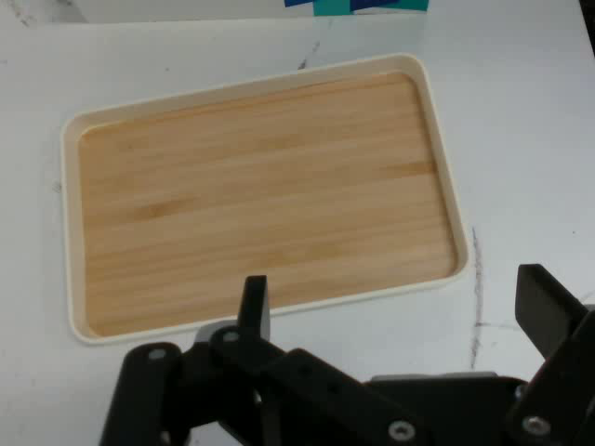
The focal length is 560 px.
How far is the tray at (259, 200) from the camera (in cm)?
43.3
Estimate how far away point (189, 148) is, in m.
0.460
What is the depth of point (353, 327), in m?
0.413
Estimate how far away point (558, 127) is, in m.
0.447
